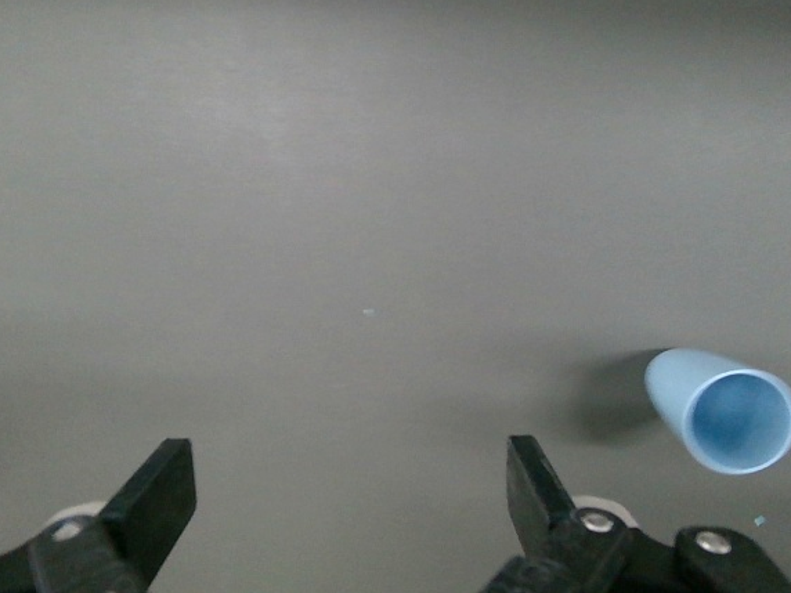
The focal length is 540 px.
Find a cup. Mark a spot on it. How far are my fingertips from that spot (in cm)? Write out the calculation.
Where the fingertips would meet: pixel (352, 471), depth ≈ 16.4 cm
Cup: pixel (733, 438), depth ≈ 42.6 cm
Forward = object depth - fingertip depth = 42.6 - 16.4 = 26.2 cm
Right of the fingertips ≈ 28.9 cm
Down from the fingertips ≈ 7.5 cm
Distance = √(forward² + right² + down²) = √(26.2² + 28.9² + 7.5²) = 39.7 cm
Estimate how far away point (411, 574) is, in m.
0.526
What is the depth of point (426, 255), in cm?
49.0
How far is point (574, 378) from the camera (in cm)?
49.0
